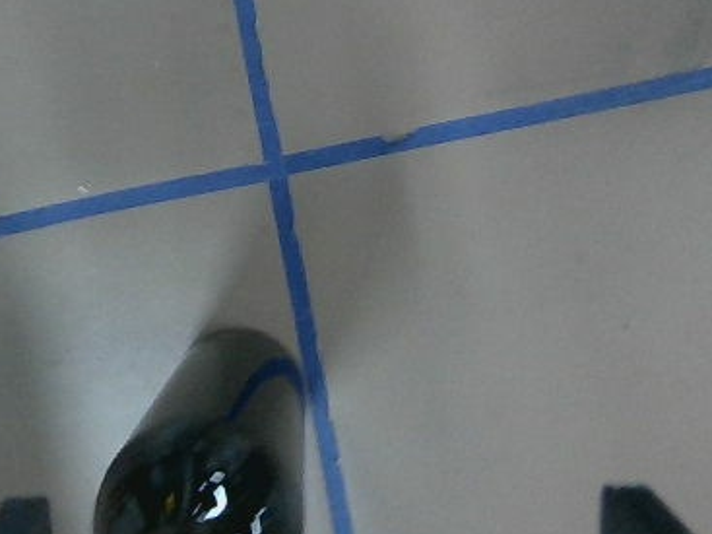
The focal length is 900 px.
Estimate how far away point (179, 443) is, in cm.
29.9
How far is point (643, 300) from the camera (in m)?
0.432
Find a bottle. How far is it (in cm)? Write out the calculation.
Location: (198, 519)
Opposite edges: (101, 487), (299, 487)
Span in pixels = 299 - 101 = 198 px
Physical span ~ 6.7 cm
Depth = focal length * physical span / span in pixels = 900 * 6.7 / 198 = 30.5 cm
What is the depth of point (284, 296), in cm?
44.4
